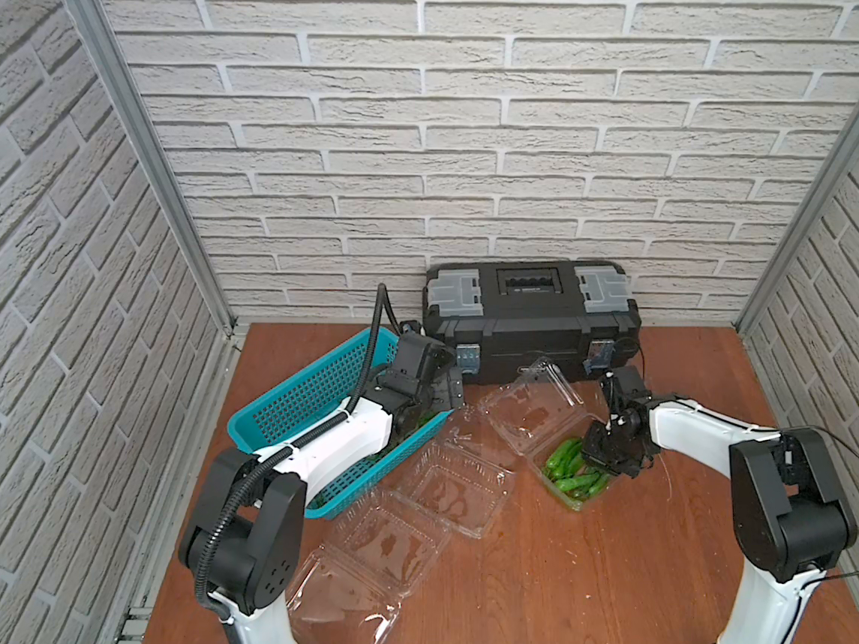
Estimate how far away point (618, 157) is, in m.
0.972
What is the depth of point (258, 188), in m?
1.021
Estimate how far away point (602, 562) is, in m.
0.895
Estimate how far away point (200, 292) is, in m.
1.164
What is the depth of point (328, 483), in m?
0.574
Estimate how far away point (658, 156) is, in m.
0.973
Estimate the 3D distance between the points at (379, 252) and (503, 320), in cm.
32.3
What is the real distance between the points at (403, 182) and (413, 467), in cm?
52.6
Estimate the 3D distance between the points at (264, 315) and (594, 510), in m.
0.848
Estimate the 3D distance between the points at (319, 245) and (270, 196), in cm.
13.2
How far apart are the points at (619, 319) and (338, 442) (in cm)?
62.4
